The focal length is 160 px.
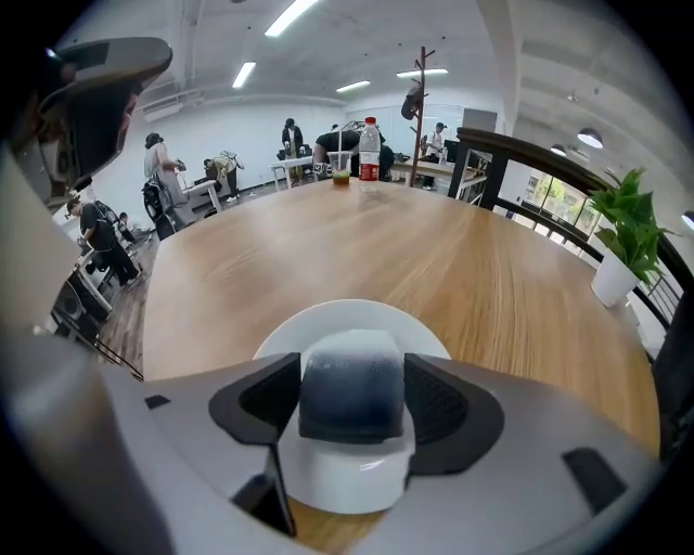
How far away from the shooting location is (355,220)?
33.3cm

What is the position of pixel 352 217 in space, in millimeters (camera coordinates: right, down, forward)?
(5, -129, 349)

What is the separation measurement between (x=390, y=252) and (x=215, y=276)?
27.6 centimetres

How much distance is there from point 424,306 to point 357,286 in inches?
3.16

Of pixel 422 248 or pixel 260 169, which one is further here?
pixel 260 169

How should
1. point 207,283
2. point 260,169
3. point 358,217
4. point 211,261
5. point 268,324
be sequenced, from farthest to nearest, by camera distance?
point 260,169 > point 358,217 > point 211,261 > point 207,283 > point 268,324

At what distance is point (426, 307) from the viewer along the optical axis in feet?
0.556

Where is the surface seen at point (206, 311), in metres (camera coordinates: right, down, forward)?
(-0.180, 0.045, 0.164)

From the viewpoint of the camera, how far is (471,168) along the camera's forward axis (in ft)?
8.889

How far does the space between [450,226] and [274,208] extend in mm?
446

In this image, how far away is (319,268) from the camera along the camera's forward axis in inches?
8.75

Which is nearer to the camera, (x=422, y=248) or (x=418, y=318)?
(x=418, y=318)

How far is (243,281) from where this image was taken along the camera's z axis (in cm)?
20.4

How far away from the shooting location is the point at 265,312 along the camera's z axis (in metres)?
0.167

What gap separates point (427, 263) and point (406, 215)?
0.182 m

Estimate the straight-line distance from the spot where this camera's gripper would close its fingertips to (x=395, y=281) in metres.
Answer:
0.123

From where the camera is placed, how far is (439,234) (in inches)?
11.39

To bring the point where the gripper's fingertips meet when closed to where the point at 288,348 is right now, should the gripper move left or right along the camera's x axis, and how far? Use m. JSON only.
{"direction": "left", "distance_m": 0.047}

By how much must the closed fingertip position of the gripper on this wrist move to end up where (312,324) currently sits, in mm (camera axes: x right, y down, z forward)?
(-28, -8, 40)

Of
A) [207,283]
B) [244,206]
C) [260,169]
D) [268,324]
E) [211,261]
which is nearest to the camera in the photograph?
[268,324]

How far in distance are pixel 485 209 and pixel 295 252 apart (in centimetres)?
58.3

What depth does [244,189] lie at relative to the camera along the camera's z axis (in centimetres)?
458.4

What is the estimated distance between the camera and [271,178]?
5.084m

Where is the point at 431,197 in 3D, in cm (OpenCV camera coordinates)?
(26.5, -25.9, 48.1)

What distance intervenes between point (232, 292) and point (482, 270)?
1.169 ft

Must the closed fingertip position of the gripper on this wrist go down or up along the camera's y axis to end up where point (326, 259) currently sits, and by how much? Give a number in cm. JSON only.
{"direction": "up", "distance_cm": 7.7}
